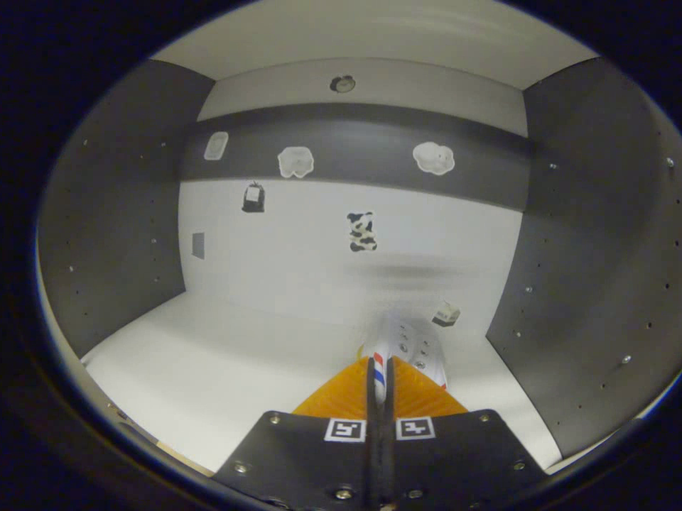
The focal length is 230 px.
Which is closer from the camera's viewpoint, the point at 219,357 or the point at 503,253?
the point at 219,357

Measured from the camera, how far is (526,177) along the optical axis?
20.5 cm

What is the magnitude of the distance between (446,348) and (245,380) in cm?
25.5

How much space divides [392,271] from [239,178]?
0.768ft

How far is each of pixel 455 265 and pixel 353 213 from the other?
145 mm

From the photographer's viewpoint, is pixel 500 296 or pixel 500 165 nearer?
pixel 500 165

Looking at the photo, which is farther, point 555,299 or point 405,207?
point 405,207

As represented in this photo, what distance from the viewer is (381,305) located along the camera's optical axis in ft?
0.95

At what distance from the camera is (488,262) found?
0.812 ft

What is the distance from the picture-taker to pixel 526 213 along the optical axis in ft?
0.70

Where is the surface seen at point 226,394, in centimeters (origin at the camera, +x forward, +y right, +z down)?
(15.7, -11.7, 14.5)

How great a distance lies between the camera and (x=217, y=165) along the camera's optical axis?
0.802 ft

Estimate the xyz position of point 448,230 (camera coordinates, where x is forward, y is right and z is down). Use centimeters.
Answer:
(24.8, 12.7, -3.5)

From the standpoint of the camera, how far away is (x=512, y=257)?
0.24m

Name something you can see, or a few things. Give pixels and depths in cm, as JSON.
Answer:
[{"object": "back wall", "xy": [320, 249], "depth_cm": 28.0}, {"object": "shelf", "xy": [221, 355], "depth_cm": 21.4}]

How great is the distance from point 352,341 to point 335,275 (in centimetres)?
9.9

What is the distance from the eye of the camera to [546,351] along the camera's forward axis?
13.4 centimetres

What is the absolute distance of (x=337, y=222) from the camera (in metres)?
0.27
